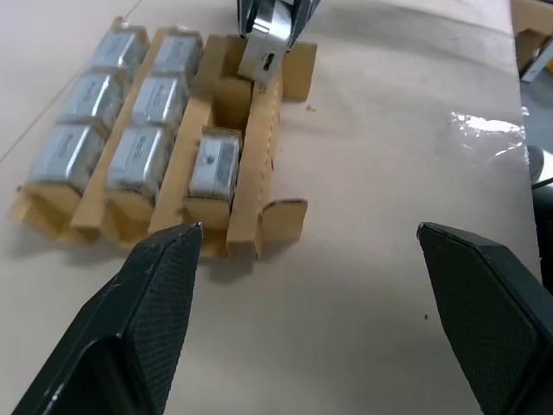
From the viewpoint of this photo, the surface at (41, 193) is 0.203 metres away.
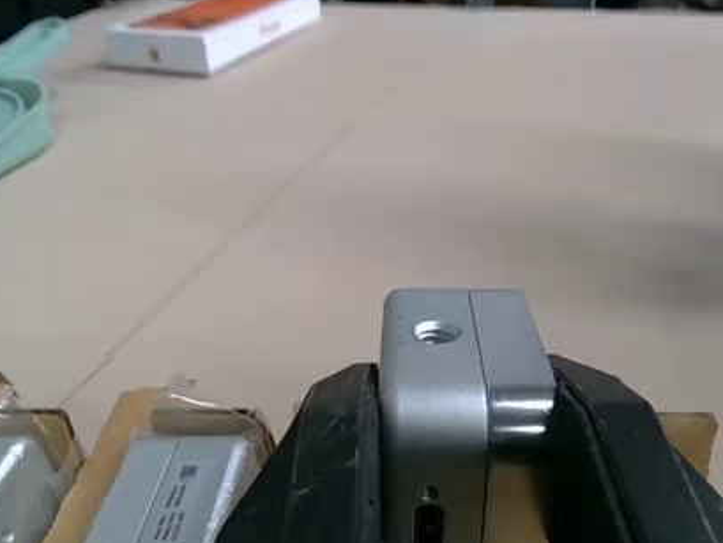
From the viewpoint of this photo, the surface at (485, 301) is 0.102 metres away.
